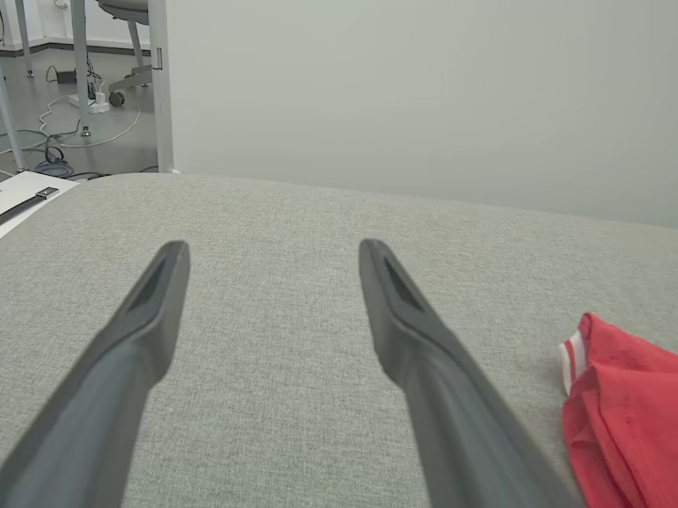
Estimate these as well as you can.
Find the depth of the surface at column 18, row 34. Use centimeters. 207.1
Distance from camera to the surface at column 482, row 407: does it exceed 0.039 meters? yes
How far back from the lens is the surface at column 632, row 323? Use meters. 0.355
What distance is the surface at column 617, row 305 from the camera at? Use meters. 0.371
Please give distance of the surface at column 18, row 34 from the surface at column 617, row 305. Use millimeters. 2957
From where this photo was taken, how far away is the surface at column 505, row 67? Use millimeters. 653
